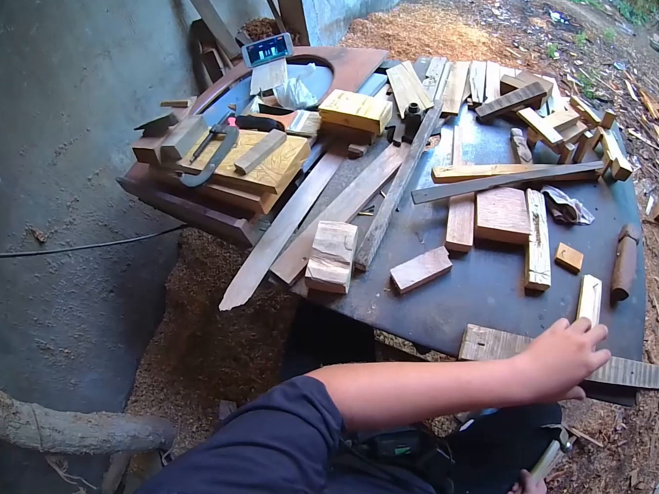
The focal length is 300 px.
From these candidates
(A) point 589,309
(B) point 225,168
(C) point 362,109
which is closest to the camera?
(A) point 589,309

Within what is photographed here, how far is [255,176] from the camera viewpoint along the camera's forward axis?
1.514 ft

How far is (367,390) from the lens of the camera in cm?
27.6

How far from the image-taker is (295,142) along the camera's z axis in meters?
0.488

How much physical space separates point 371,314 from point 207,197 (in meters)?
0.355

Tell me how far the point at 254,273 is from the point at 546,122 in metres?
0.577

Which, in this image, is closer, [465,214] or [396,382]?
[396,382]

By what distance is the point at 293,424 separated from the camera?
9.16 inches

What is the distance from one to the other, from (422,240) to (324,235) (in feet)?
0.510

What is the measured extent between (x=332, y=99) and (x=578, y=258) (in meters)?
0.553

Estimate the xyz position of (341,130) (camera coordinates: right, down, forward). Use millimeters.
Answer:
(22, -239, 590)

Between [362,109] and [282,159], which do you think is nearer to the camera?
[282,159]

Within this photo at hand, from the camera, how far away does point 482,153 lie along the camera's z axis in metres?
0.524

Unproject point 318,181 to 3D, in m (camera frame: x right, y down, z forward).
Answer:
(-0.021, -0.123, 0.562)

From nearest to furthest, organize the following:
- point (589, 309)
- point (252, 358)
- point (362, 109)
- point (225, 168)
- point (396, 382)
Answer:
1. point (396, 382)
2. point (589, 309)
3. point (225, 168)
4. point (362, 109)
5. point (252, 358)

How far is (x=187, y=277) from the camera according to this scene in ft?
3.792

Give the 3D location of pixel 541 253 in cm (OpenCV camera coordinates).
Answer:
(32.5, 0.9, 38.2)

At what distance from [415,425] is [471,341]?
6.76 inches

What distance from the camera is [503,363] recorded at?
260 mm

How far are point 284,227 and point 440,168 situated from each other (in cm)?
28.0

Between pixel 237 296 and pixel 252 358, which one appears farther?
pixel 252 358

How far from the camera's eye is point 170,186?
556 mm

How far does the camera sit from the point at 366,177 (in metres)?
0.523
